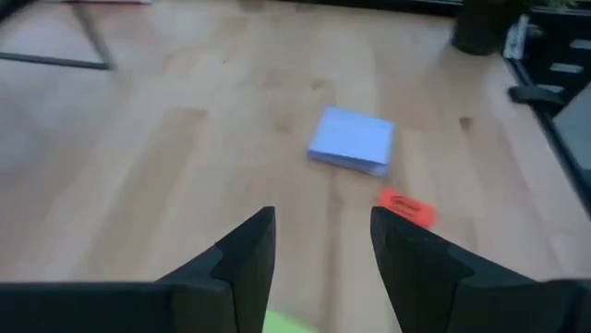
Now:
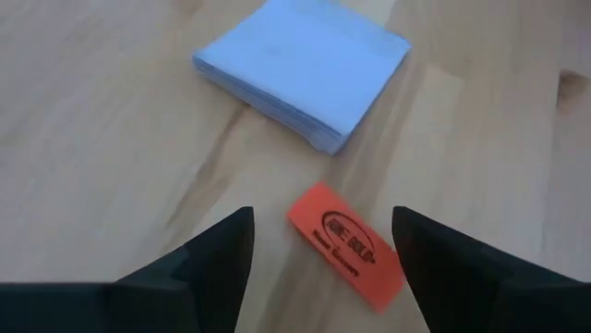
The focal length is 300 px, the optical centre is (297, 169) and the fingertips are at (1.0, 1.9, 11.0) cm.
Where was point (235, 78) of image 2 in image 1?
[329, 154]
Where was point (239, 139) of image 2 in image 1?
[340, 181]
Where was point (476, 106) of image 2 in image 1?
[430, 141]
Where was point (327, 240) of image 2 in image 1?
[397, 207]
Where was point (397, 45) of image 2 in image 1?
[387, 124]
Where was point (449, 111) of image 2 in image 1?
[420, 146]
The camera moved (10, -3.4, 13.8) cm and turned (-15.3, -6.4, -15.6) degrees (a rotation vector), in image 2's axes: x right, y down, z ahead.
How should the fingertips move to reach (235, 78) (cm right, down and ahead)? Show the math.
In image 1: (329, 154)
Lens distortion: small
Corrected for the turn = (329, 154) rotated by (15.3, 6.4, 15.6) degrees = (380, 85)
Shift in x = 380 - 235 = 145 px
Pixels from centre = 380 - 297 = 83 px
Depth = (focal length × move right - pixels from centre × move ahead) / shift = (300 × 10 - 83 × 13.8) / 145 = (3000 - 1145.4) / 145 = 1854.6 / 145 = 12.8 cm
Right of the camera = (x - centre x) × depth / focal length = (235 - 297) × 12.8 / 300 = -2.6 cm
Down from the camera = (y - centre y) × depth / focal length = (78 - 169) × 12.8 / 300 = -3.9 cm
Offset = (right, down, depth) - fingertips = (-2.6, -3.9, 12.8) - (1.0, 1.9, 11.0) = (-3.6, -5.8, 1.8) cm
Would closing now pinch that exact spot? no
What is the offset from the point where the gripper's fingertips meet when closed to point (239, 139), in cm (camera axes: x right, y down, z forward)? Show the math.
In image 1: (340, 181)
Lens distortion: small
Corrected for the turn = (340, 181) rotated by (15.3, 6.4, 15.6) degrees = (382, 117)
Shift in x = 382 - 239 = 143 px
Pixels from centre = 382 - 297 = 85 px
Depth = (focal length × move right - pixels from centre × move ahead) / shift = (300 × 10 - 85 × 13.8) / 143 = (3000 - 1173) / 143 = 1827 / 143 = 12.8 cm
Right of the camera = (x - centre x) × depth / focal length = (239 - 297) × 12.8 / 300 = -2.5 cm
Down from the camera = (y - centre y) × depth / focal length = (139 - 169) × 12.8 / 300 = -1.3 cm
Offset = (right, down, depth) - fingertips = (-2.5, -1.3, 12.8) - (1.0, 1.9, 11.0) = (-3.5, -3.2, 1.8) cm
Would closing now pinch that exact spot? no
